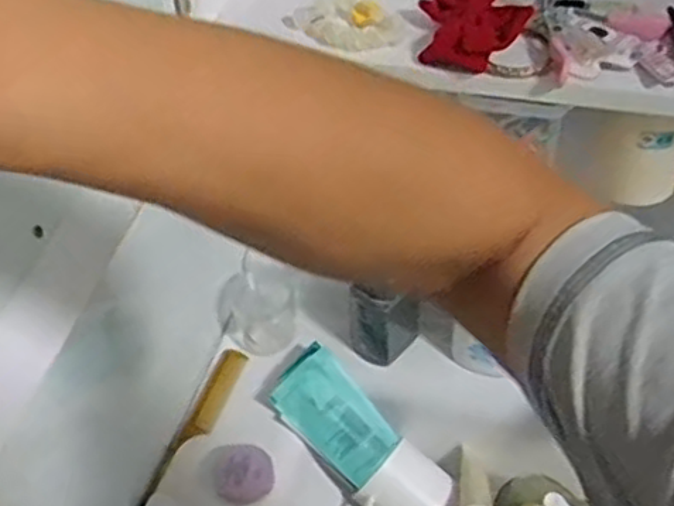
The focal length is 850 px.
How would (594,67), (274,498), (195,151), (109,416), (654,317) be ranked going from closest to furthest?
(195,151) → (654,317) → (594,67) → (109,416) → (274,498)

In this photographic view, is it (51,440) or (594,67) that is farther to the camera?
(51,440)

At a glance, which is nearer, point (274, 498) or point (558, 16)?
point (558, 16)

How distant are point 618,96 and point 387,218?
37.1 centimetres

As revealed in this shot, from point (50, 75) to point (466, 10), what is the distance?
17.78 inches

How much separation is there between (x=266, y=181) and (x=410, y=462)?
66.4 cm

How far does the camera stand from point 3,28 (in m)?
0.19

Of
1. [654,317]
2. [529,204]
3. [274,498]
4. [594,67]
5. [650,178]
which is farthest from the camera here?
[274,498]

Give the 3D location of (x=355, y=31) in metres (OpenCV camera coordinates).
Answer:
(0.013, -0.158, 0.619)

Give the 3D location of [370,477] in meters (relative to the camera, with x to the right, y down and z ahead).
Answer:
(0.033, 0.221, 0.832)

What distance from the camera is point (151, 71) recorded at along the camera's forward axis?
213 millimetres

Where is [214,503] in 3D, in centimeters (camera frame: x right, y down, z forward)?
(-11.2, 22.8, 76.6)

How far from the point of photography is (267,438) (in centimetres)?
84.8

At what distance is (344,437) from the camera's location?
814mm

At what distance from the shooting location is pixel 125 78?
20.8 centimetres

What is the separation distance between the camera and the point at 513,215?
0.28 metres

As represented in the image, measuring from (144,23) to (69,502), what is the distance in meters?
0.55

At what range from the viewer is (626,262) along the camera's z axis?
0.877 ft

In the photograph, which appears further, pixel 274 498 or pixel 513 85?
pixel 274 498

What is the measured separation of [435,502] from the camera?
2.685ft

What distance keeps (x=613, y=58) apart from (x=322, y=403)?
0.41 meters

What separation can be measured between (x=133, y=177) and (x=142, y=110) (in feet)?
0.06

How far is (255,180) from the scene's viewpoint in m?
0.23
